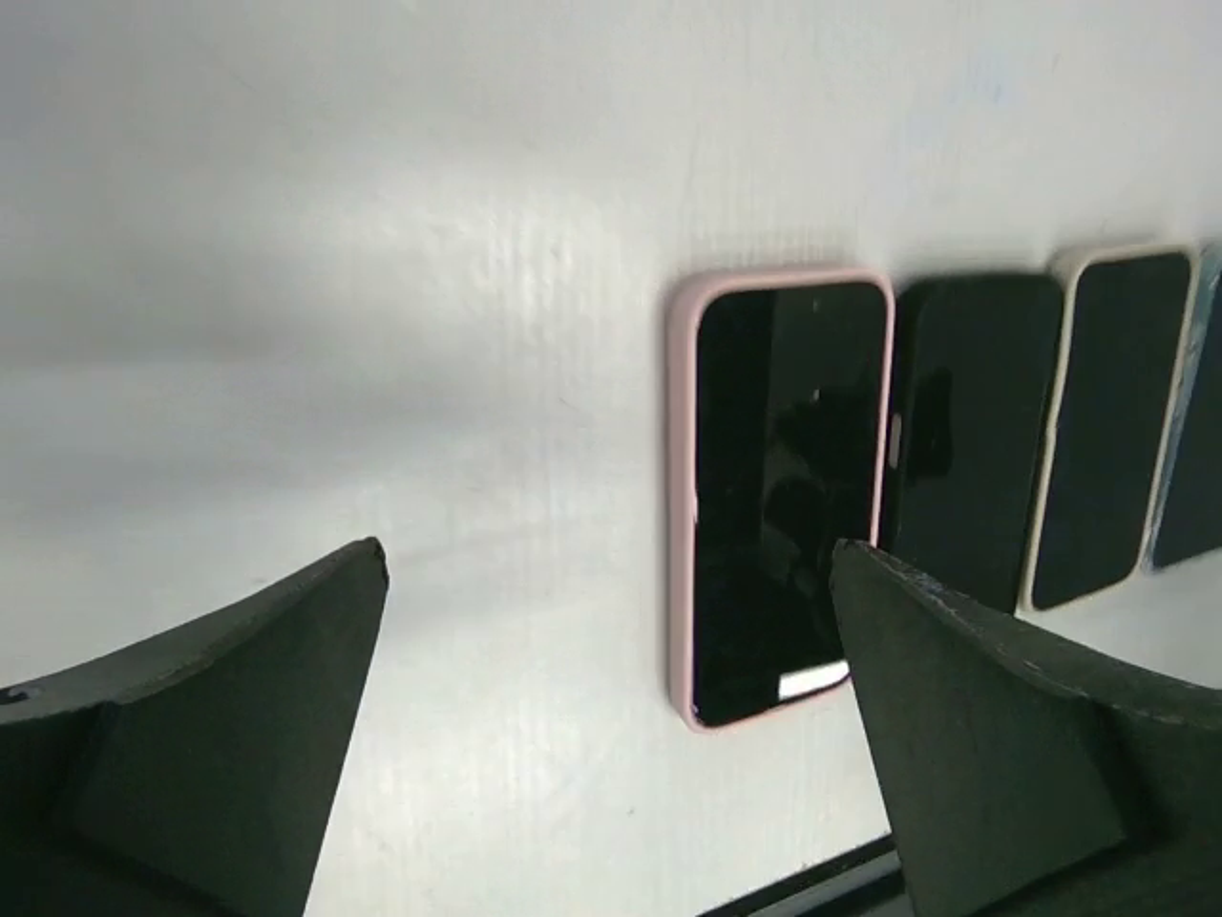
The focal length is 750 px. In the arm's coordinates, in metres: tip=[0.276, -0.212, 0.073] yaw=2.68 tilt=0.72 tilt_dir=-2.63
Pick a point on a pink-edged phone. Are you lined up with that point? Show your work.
Pink-edged phone: pixel (778, 352)
Spot straight below the gripper: (504, 468)
Offset right in the picture ≈ 0.083 m
Offset up in the picture ≈ 0.027 m
Picture right, in the arm's axes = (cos(yaw), sin(yaw)) = (cos(2.68), sin(2.68)) = (-0.895, 0.445)
Picture up, in the arm's axes = (-sin(yaw), cos(yaw)) = (-0.445, -0.895)
Move = offset right * picture right + offset up * picture up = 0.083 * (-0.895, 0.445) + 0.027 * (-0.445, -0.895) = (-0.086, 0.013) m
Target = tip + move = (0.276, -0.212) + (-0.086, 0.013) = (0.190, -0.199) m
Distance to move = sqrt((-0.086)^2 + 0.013^2) = 0.087 m
Lined up (within 0.02 m)? 0.087 >= 0.02, so no
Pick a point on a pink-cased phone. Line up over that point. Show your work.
Pink-cased phone: pixel (707, 287)
Spot straight below the gripper: (504, 468)
Offset right in the picture ≈ 0.058 m
Offset up in the picture ≈ 0.047 m
Picture right, in the arm's axes = (cos(yaw), sin(yaw)) = (cos(2.68), sin(2.68)) = (-0.895, 0.445)
Picture up, in the arm's axes = (-sin(yaw), cos(yaw)) = (-0.445, -0.895)
Move = offset right * picture right + offset up * picture up = 0.058 * (-0.895, 0.445) + 0.047 * (-0.445, -0.895) = (-0.073, -0.016) m
Target = tip + move = (0.276, -0.212) + (-0.073, -0.016) = (0.203, -0.228) m
Distance to move = sqrt((-0.073)^2 + (-0.016)^2) = 0.075 m
Lined up before the move (within 0.02 m)? 0.075 >= 0.02, so no
